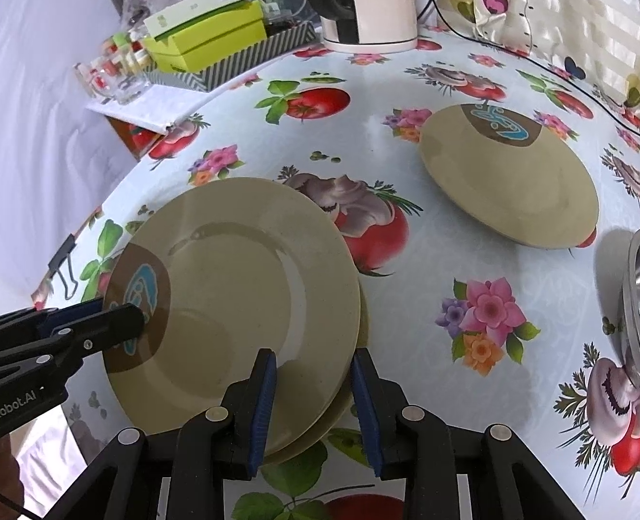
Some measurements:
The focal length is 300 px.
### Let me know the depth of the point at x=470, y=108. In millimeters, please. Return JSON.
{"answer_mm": 204}

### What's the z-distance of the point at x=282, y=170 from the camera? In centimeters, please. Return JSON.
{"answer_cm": 22.1}

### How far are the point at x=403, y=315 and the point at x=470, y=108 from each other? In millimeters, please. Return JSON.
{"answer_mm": 188}

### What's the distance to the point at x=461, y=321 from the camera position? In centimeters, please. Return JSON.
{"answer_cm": 14.0}

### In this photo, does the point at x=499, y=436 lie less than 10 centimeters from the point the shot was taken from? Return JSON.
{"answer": true}

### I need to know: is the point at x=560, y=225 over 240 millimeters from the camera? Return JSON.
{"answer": false}

